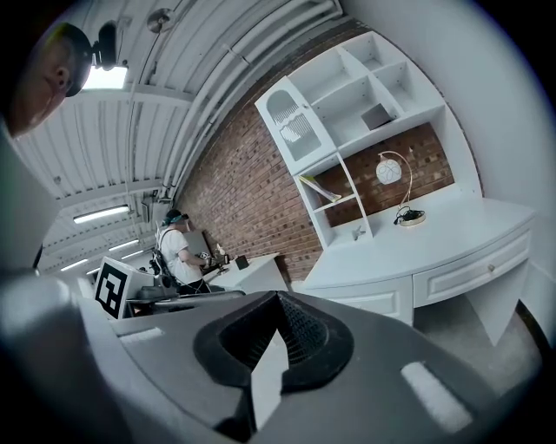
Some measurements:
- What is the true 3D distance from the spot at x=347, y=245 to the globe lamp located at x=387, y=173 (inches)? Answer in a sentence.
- That's roughly 17.3 in.
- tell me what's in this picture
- a wide fisheye view of a room with a white desk and shelves against a brick wall, and a person in a white shirt working at a table further back.
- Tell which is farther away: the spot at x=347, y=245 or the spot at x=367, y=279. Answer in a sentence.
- It's the spot at x=347, y=245.
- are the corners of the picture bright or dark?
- dark, nearly black
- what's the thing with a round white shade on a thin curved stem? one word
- lamp
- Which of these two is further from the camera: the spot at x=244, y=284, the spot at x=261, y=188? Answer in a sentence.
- My answer is the spot at x=261, y=188.
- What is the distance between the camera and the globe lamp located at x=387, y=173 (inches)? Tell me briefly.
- 20.5 in, roughly.
